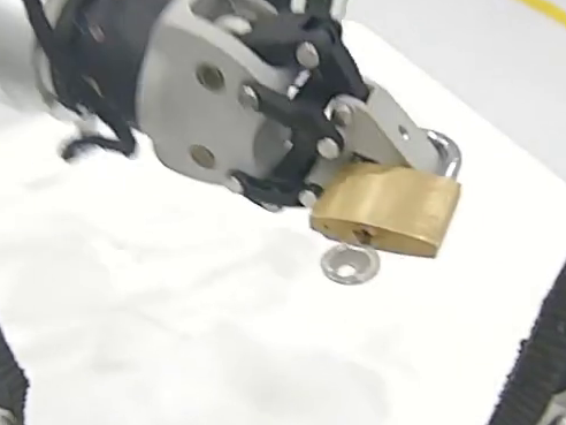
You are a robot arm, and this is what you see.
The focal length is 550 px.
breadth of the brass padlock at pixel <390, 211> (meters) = 0.030
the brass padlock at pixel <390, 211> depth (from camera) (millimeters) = 185
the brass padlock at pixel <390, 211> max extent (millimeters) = 46
